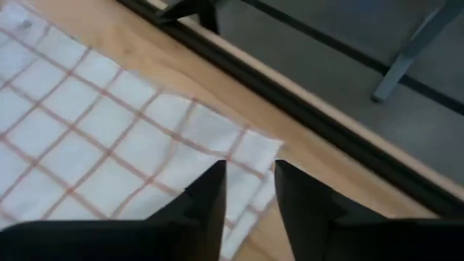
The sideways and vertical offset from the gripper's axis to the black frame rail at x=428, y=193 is 19.4 cm right and 9.0 cm down.
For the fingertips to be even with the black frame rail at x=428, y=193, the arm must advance 11.0 cm.
